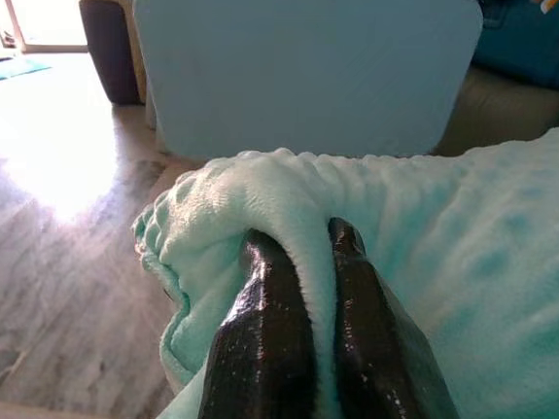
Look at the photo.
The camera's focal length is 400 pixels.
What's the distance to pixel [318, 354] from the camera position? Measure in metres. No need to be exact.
approximately 0.06 m
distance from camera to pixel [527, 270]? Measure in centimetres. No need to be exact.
approximately 10 cm
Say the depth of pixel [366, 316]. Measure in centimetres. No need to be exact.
approximately 6 cm
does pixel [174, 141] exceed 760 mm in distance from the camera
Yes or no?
no
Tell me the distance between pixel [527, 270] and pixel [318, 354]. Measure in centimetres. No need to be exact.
approximately 7 cm
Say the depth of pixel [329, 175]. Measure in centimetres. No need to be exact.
approximately 14 cm
